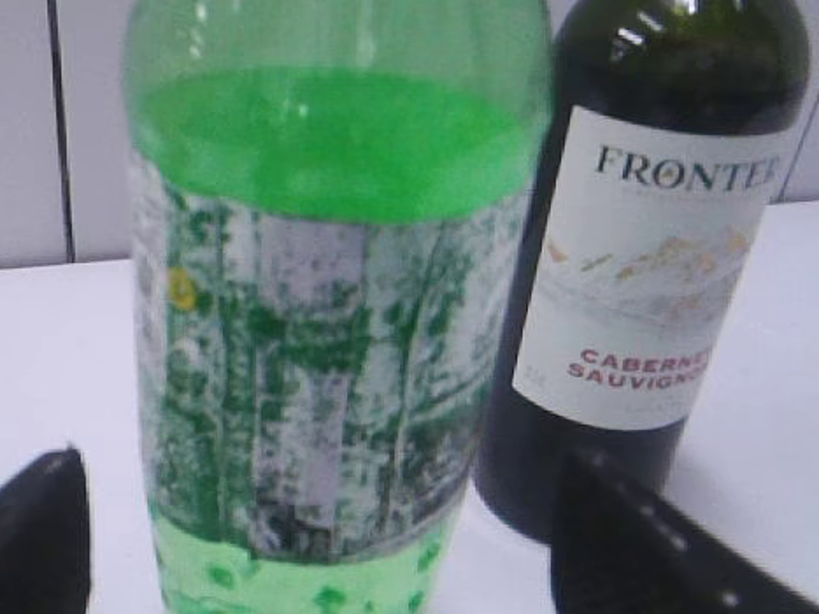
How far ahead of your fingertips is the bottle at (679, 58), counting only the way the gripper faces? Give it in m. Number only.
0.104
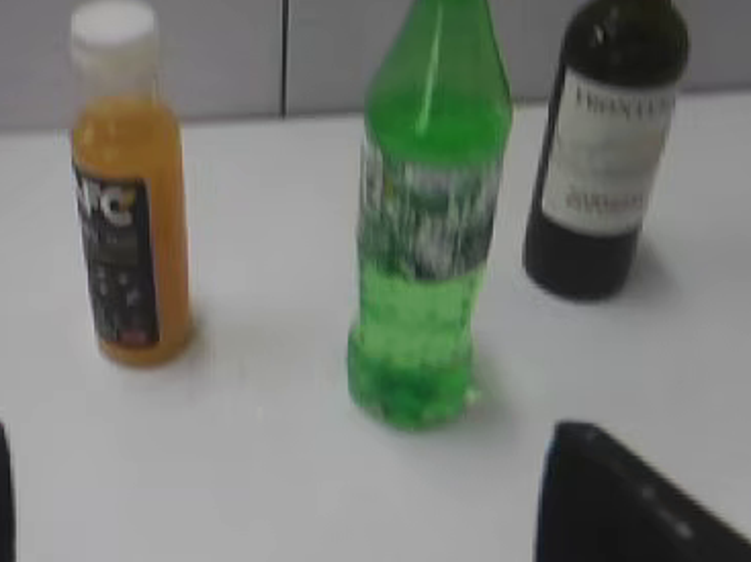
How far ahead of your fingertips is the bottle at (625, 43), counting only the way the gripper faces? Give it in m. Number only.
0.394
